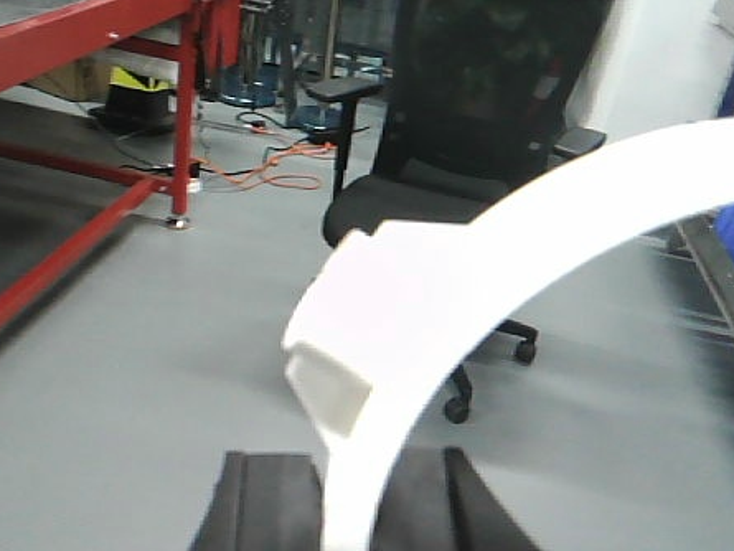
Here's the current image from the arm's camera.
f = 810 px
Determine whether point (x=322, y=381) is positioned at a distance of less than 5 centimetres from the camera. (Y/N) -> N.
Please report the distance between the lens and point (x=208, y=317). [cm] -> I'd say 217.1 centimetres.
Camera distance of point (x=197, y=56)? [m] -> It's roughly 2.397 metres from the lens.
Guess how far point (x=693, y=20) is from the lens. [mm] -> It's 2742 millimetres away.
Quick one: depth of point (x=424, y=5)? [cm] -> The depth is 205.0 centimetres.
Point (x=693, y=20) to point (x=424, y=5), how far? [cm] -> Estimated: 116.6 centimetres.
